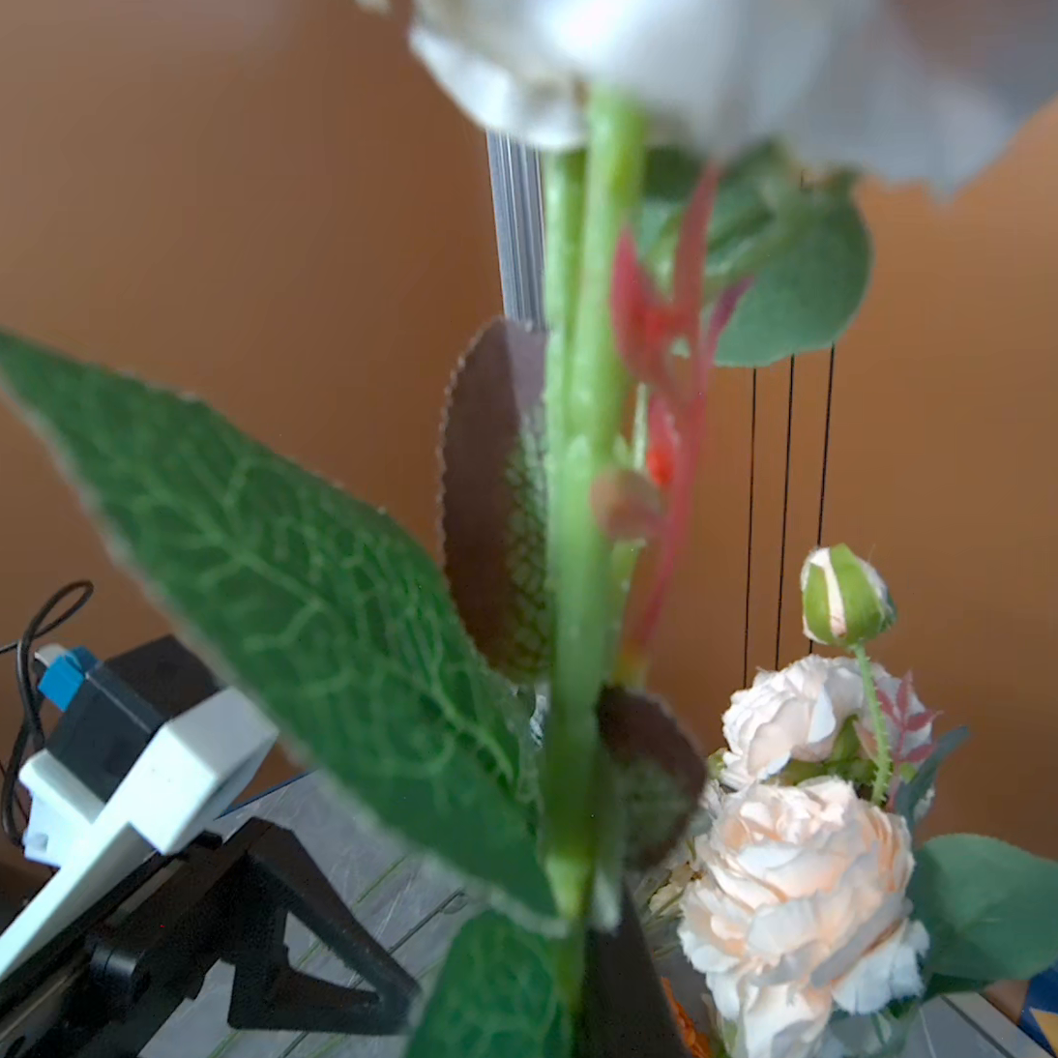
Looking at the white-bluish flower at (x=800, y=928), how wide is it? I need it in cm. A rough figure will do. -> about 7 centimetres
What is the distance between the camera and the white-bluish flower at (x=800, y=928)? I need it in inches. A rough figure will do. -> about 7 inches
